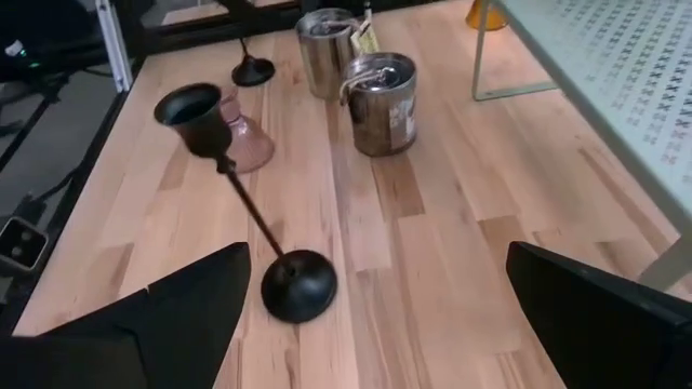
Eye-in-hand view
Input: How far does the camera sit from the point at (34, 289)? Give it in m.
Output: That's 0.353 m.
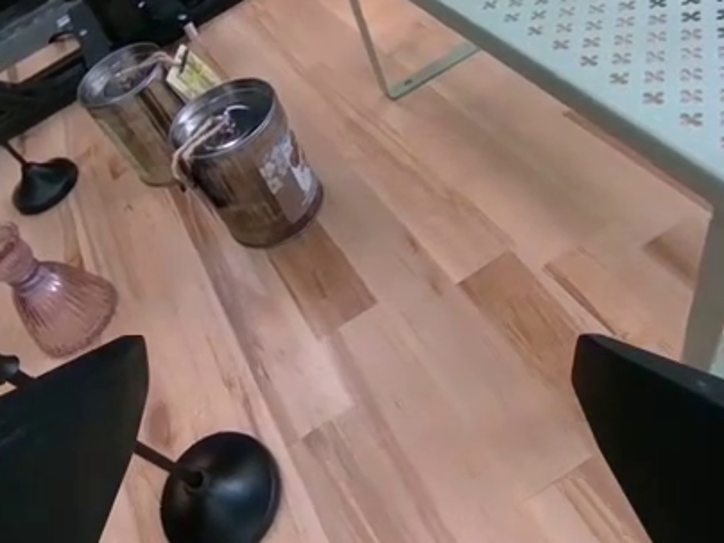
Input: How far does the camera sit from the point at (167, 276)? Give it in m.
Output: That's 0.423 m.
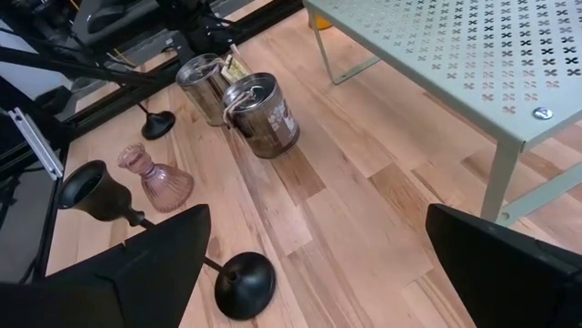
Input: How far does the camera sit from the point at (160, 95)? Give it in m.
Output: That's 0.636 m.
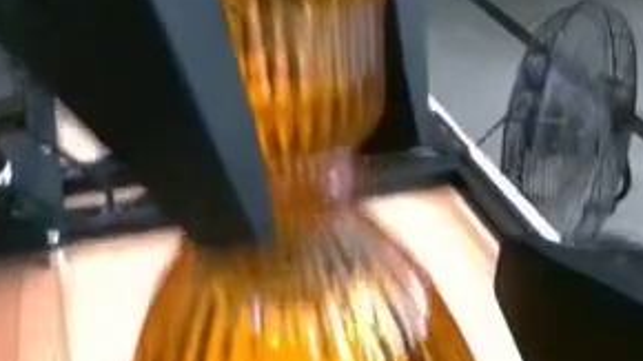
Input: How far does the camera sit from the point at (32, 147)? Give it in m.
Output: That's 0.525 m.
